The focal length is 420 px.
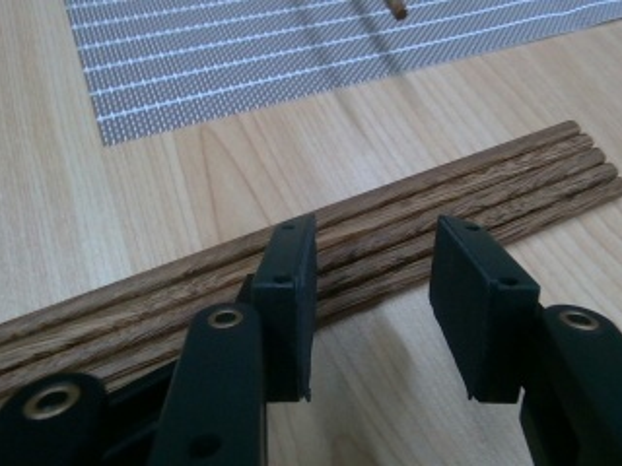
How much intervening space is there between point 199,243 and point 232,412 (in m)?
0.083

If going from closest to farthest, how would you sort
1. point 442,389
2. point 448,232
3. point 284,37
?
point 448,232 < point 442,389 < point 284,37

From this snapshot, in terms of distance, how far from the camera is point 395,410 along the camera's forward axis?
11.1cm

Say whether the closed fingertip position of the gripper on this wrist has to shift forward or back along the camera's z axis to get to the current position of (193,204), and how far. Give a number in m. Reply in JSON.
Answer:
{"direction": "forward", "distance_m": 0.024}

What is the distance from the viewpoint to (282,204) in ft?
0.453

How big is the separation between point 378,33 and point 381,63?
18mm

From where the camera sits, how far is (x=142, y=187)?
137 millimetres

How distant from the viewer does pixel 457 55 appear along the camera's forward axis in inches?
7.12

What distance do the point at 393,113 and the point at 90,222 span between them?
11.2 centimetres

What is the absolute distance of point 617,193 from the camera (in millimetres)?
148

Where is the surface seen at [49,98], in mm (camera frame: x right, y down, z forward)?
(-92, -48, 152)

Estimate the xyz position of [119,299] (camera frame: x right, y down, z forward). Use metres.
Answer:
(-0.052, 0.018, 0.117)

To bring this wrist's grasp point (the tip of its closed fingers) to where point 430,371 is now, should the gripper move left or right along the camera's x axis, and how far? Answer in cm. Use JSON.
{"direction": "right", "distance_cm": 1.9}

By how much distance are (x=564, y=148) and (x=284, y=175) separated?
0.345 feet

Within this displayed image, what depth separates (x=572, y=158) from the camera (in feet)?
0.494

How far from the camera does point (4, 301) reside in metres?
0.117

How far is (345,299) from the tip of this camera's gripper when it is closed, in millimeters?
16

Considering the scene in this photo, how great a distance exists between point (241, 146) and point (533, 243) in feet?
0.345

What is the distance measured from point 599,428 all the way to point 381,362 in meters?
0.071

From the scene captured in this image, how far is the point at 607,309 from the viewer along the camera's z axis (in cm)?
12.9

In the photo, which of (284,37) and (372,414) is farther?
(284,37)

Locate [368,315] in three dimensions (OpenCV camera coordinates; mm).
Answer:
(17, 24, 123)

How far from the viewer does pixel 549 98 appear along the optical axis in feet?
0.568

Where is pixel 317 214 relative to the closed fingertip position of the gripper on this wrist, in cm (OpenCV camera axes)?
(-1.3, -1.4, 2.1)

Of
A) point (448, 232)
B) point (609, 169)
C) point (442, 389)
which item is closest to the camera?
point (448, 232)

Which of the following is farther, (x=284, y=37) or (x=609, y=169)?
(x=284, y=37)
